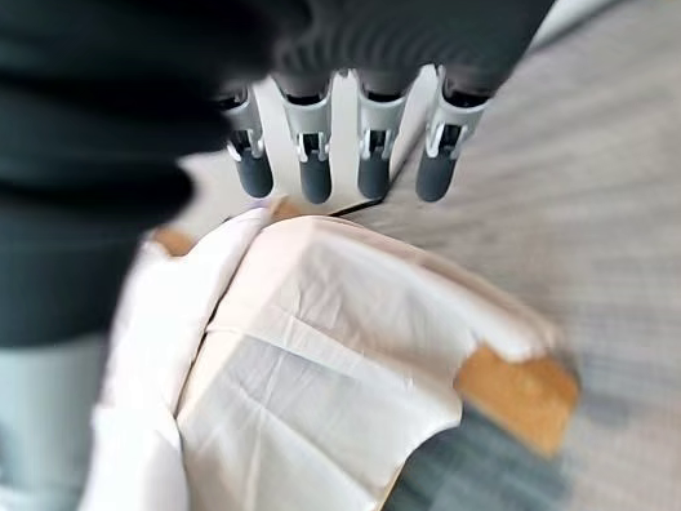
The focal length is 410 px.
If I'm looking through this camera, how far away is the surface at x=622, y=62, in mm?
Answer:
~974 millimetres
camera to the surface at x=458, y=452 distance pls
Report lengths in mm.
Answer:
~784 millimetres
What's the distance from my viewpoint to the surface at x=212, y=427, in mm?
Answer:
~440 millimetres
does the surface at x=409, y=254 sit further than 1000 millimetres away from the lens
True or false?
Answer:
false
Distance, the surface at x=547, y=81 to the surface at x=458, y=452, in mm?
Answer:
~982 millimetres
Is the surface at x=547, y=81 nearer the camera than the surface at x=80, y=469 is? True or false?
Answer:
false
what depth is the surface at x=599, y=39 at
Report lengths in mm.
Answer:
~1075 millimetres
I want to know how far the surface at x=622, y=62 is from the surface at x=212, y=427. Report lengths in mm.
Answer:
~1143 millimetres
